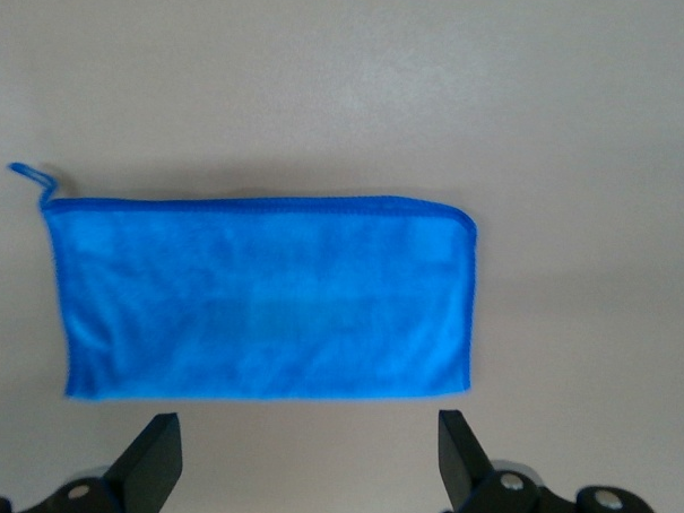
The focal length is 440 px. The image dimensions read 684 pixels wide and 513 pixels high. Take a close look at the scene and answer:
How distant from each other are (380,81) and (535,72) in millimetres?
98

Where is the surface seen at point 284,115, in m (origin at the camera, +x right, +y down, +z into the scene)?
(-0.036, -0.089, 0.277)

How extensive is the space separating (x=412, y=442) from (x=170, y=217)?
0.813 ft

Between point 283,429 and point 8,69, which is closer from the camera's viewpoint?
point 8,69

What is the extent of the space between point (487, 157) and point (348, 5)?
128 millimetres

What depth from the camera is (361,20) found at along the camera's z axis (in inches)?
10.37

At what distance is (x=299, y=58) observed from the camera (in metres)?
0.268

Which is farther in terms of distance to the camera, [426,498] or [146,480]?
[426,498]

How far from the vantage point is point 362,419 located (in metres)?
0.337

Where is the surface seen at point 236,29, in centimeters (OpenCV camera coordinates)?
(-6.3, -13.6, 26.2)

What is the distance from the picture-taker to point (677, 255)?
31.0 cm

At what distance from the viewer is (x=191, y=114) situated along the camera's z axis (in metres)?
0.274

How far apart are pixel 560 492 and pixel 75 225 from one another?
0.425m

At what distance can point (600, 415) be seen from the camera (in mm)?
342

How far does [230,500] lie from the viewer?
35.2 centimetres

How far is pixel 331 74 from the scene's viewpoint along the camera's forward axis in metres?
0.271

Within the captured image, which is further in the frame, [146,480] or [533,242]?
[533,242]

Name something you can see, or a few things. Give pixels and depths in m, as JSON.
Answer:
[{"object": "whole towel", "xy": [262, 295], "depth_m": 0.306}, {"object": "small loop tag", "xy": [29, 173], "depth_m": 0.279}]
